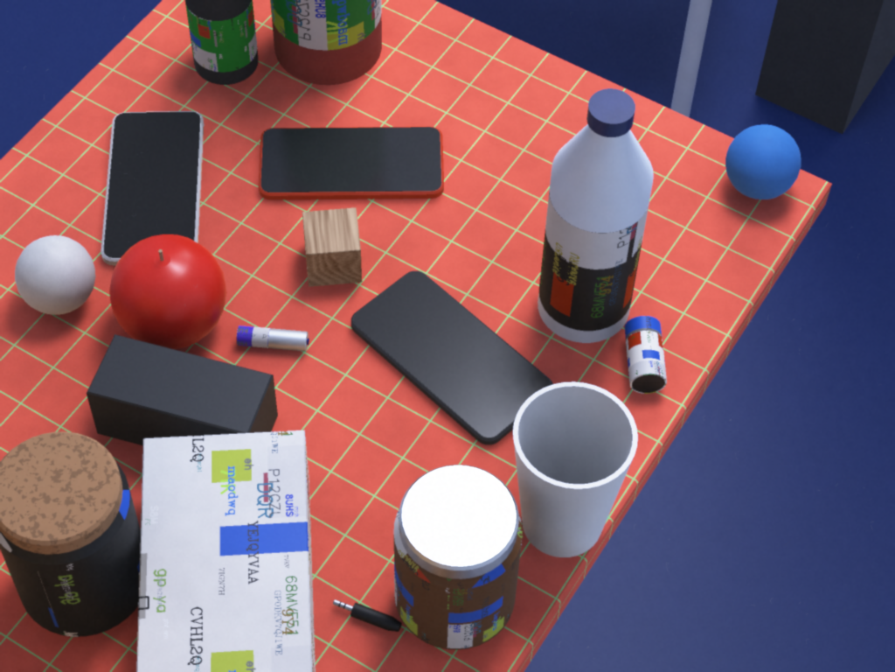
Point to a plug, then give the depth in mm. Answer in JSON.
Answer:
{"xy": [371, 616], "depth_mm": 1133}

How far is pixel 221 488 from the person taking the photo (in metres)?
1.121

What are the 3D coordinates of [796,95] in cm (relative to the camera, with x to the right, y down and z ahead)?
(51.0, -35.0, 255.8)

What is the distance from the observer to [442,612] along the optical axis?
1083 mm

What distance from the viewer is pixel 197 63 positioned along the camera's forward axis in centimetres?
140.1

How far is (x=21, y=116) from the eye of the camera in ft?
8.393

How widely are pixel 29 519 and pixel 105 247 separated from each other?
31.6 centimetres

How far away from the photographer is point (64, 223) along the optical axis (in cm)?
132.3

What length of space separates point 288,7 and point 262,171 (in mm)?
128

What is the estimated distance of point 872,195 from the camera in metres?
2.504

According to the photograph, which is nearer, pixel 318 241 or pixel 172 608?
pixel 172 608

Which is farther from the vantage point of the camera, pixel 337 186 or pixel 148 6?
pixel 148 6

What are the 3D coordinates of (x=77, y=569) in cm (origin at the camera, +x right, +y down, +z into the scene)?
(-22.2, 14.0, 105.2)

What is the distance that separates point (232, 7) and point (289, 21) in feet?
0.156

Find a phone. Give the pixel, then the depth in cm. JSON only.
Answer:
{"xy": [152, 179], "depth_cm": 133.8}

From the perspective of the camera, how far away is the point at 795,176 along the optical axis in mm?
1320

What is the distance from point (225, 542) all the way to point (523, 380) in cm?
25.9

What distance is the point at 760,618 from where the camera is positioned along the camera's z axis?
2124 millimetres

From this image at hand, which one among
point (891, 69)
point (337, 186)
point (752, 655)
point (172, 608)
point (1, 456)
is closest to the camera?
point (172, 608)
